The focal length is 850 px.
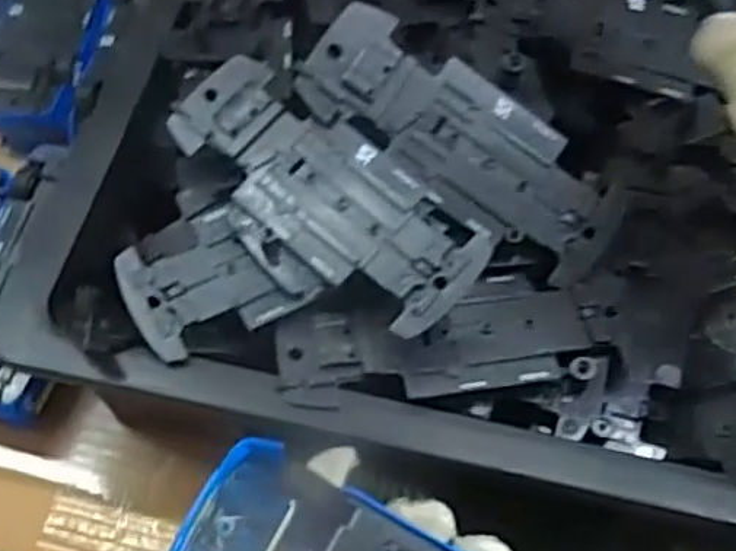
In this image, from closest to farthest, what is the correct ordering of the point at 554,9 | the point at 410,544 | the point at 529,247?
the point at 410,544 < the point at 529,247 < the point at 554,9

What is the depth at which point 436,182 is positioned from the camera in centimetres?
31.2

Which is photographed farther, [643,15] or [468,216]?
[643,15]

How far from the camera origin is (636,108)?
36.1 centimetres

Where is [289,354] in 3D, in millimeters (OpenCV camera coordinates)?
(-28, 28, 296)

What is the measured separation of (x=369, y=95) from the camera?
1.020 ft

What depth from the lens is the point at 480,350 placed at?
29.8 centimetres

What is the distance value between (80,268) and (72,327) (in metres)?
0.033

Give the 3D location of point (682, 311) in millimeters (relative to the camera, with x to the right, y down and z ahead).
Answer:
(117, 14, 324)

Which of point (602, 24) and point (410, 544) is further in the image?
point (602, 24)

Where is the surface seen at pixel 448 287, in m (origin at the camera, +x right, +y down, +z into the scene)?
(0.027, 0.004, 0.289)

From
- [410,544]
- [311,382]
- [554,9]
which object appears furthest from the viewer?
[554,9]

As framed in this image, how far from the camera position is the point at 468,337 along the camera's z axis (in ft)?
0.989

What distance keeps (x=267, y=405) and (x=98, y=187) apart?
0.380ft

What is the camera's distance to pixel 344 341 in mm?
298

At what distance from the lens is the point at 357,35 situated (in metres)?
0.314

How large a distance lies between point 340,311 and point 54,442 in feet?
0.539

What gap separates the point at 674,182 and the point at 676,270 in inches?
1.46

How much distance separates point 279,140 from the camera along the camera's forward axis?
1.027ft

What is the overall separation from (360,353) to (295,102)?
0.318 feet

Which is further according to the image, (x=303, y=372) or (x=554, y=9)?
(x=554, y=9)

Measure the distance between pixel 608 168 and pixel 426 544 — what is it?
0.184m

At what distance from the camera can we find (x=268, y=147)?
0.312 metres
